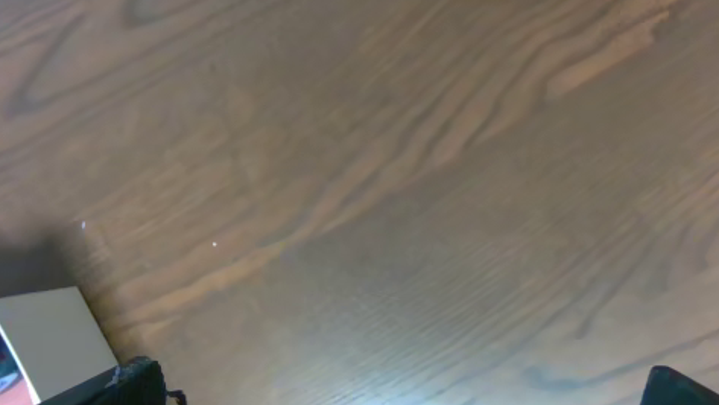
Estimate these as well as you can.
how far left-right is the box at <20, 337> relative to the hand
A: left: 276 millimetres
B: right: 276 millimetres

A

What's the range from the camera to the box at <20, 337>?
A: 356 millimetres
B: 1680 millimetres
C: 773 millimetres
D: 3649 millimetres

A

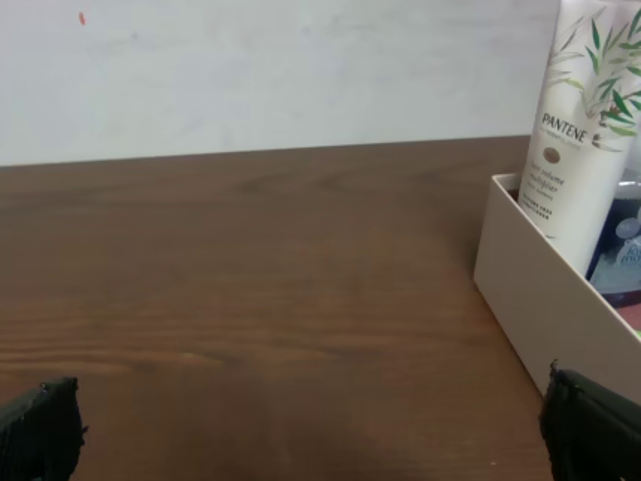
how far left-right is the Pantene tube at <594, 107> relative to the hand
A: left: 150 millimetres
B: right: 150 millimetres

B

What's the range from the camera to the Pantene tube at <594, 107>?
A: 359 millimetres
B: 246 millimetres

B

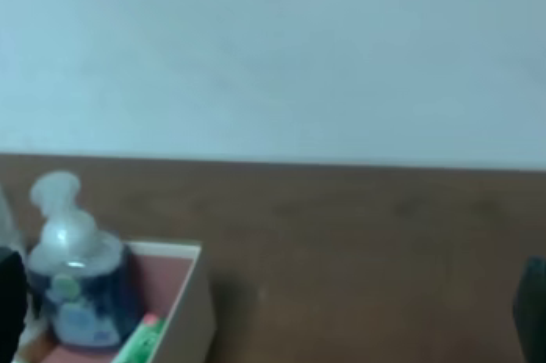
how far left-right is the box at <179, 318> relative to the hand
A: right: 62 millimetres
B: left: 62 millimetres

B

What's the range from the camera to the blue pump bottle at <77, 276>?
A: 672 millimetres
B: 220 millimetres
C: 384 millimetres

C

